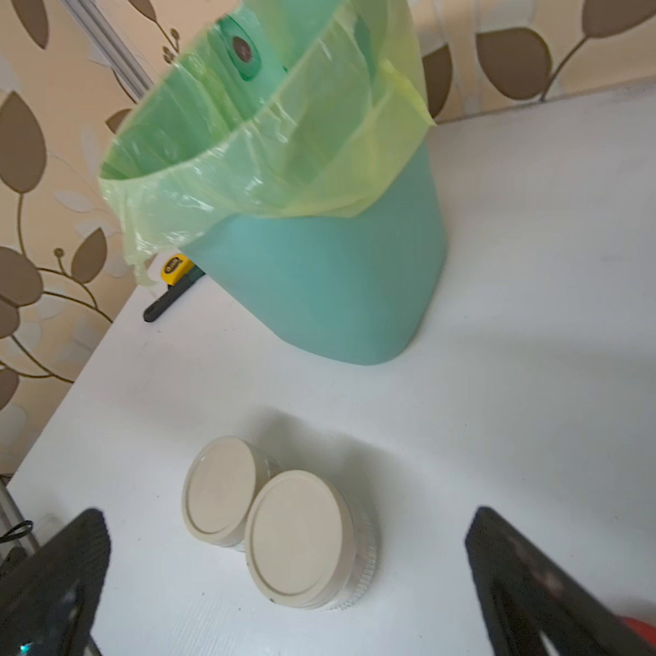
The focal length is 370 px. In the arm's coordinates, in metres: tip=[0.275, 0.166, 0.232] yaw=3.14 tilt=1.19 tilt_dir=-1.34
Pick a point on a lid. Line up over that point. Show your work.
Lid: at (300, 548)
Going straight down, the gripper lands at: (458, 596)
Offset right in the picture ≈ -0.086 m
Offset up in the picture ≈ 0.024 m
Picture right, in the arm's axes = (cos(yaw), sin(yaw)) = (cos(3.14), sin(3.14)) = (-1.000, 0.002)
Picture up, in the arm's axes = (-sin(yaw), cos(yaw)) = (-0.002, -1.000)
Move = offset right × picture right + offset up × picture up = -0.086 × (-1.000, 0.002) + 0.024 × (-0.002, -1.000) = (0.086, -0.024) m
New position = tip + move = (0.275, 0.166) + (0.086, -0.024) = (0.361, 0.142) m
Length of the move = √(0.086² + (-0.024)²) = 0.089 m
Lined up already (within 0.02 m)? 0.089 ≥ 0.02, so no
